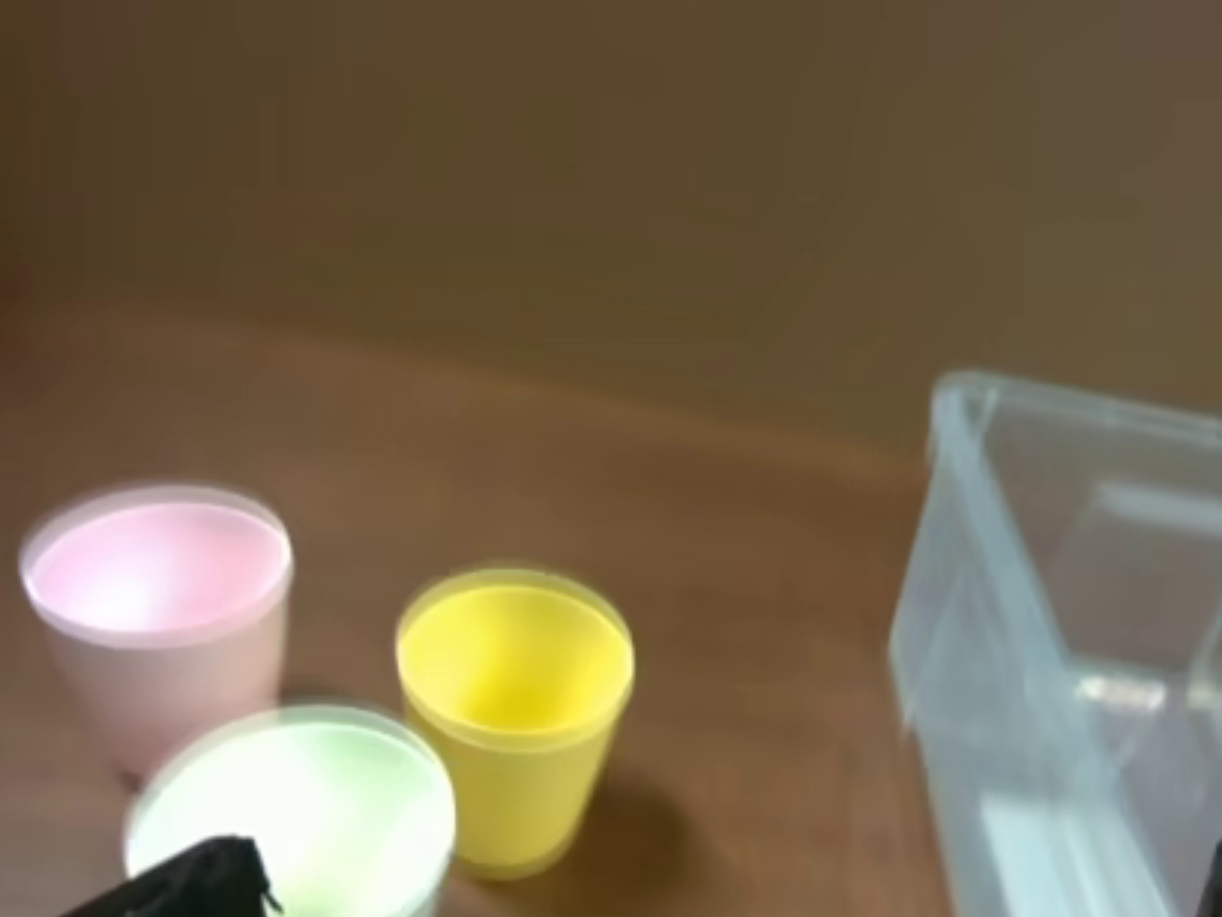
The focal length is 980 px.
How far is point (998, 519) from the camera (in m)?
0.346
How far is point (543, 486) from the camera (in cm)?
54.5
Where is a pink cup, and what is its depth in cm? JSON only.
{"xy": [154, 564], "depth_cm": 33.8}
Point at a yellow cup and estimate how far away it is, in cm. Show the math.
Pixel: (513, 639)
Edge pixels: (498, 569), (555, 857)
Size in the image = sqrt((555 - 498)**2 + (857 - 569)**2) = 294 px
Actual size ~ 10.3 cm
Distance from the camera = focal length * actual size / size in the image = 980 * 10.3 / 294 = 34.3 cm
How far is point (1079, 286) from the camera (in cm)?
59.1
